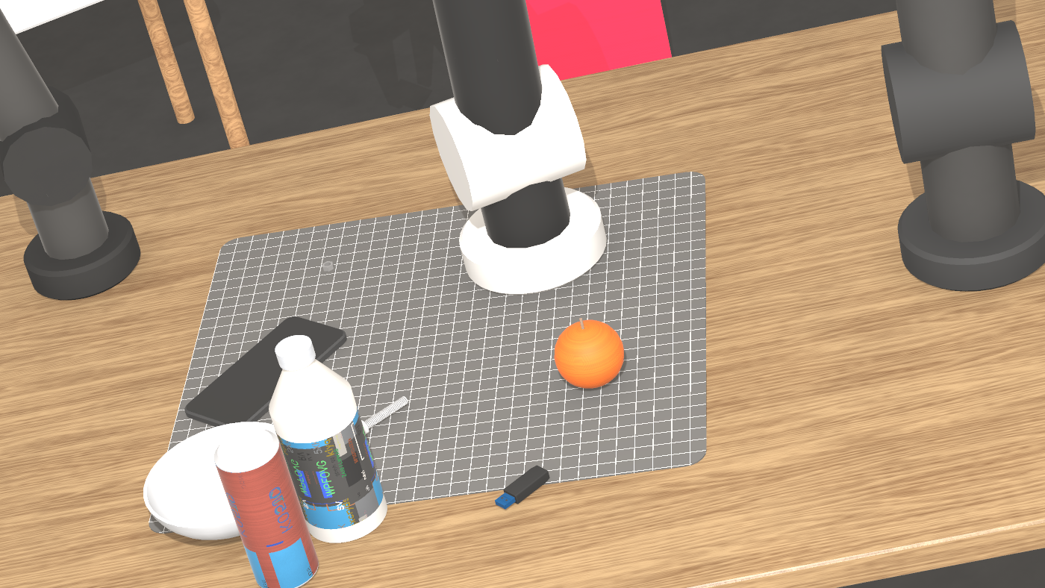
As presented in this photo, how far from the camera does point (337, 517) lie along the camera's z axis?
215.8 centimetres

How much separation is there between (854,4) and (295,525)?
2144 mm

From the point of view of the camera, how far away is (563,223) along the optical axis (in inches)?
95.28

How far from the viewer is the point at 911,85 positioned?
219.1 centimetres

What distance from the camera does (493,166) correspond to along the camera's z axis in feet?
7.68

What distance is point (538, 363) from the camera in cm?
232.2

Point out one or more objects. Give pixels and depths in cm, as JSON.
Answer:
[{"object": "can", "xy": [266, 509], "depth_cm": 208.6}, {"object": "plug", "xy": [523, 486], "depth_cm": 216.8}]

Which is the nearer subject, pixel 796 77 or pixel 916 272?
pixel 916 272

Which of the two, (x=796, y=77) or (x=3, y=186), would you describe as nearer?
(x=796, y=77)

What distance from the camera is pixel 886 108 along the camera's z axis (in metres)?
2.55

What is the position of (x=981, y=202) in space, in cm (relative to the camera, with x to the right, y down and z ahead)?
(39.1, -7.8, 225.3)

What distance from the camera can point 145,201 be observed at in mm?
2696

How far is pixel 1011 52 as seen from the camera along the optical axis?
2187 mm

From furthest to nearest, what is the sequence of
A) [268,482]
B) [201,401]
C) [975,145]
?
[201,401], [975,145], [268,482]

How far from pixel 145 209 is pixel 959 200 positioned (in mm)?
868

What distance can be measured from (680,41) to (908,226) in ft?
5.83

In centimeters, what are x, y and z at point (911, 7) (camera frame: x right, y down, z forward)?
(31.9, -23.6, 217.4)

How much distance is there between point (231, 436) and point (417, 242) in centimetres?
47.4
